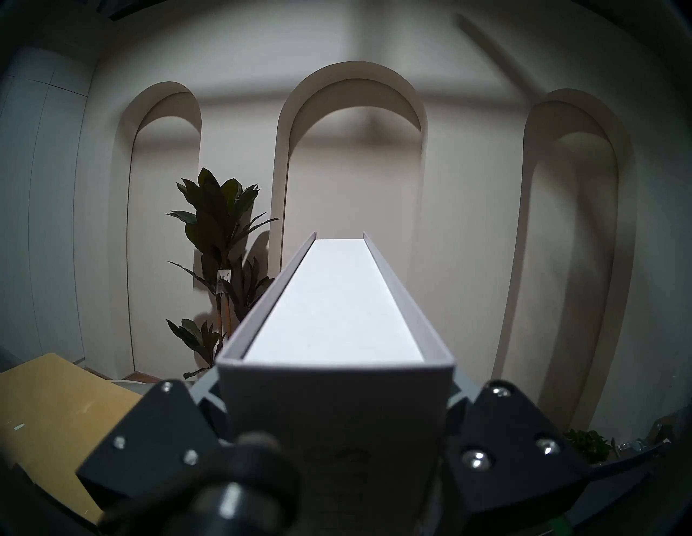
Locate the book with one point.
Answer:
(336, 310)

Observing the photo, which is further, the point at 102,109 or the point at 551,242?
the point at 102,109

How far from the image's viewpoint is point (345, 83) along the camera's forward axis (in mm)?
1471

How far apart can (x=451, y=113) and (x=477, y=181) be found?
0.370m

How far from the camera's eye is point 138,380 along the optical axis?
6.170ft

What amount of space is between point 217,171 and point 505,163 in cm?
155.6

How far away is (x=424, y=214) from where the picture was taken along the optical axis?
1.310m

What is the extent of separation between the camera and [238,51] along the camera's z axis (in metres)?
1.361

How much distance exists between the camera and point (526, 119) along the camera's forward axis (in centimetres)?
117.1

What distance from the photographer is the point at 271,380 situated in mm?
61

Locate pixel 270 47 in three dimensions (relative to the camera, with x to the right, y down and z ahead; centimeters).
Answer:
(-39.9, -125.8, 133.2)

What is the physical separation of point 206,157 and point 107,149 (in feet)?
2.963

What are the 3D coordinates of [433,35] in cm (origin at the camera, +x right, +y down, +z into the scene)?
(50.3, -123.4, 119.4)

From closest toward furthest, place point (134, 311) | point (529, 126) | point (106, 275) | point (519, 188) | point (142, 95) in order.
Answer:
point (519, 188) → point (529, 126) → point (142, 95) → point (106, 275) → point (134, 311)

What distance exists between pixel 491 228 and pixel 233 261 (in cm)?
139.4

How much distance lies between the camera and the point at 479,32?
1.150 metres

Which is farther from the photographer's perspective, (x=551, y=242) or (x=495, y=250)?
(x=551, y=242)

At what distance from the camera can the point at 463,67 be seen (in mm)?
1193
